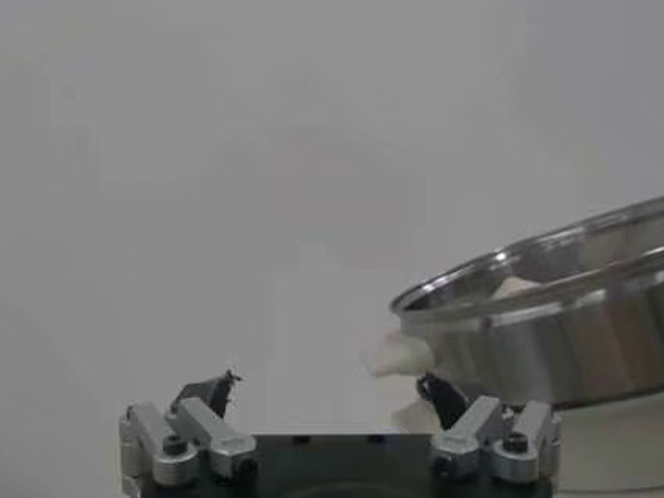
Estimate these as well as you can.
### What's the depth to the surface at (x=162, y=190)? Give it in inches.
I'd say 25 in.

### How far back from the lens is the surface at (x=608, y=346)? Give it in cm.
Roughly 28 cm from the viewpoint.

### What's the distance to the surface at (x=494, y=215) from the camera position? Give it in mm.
Close to 742 mm.

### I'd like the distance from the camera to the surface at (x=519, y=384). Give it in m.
Approximately 0.30 m.

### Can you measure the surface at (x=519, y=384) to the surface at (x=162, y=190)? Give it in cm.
About 50 cm.

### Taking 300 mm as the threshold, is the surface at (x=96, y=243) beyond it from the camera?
yes

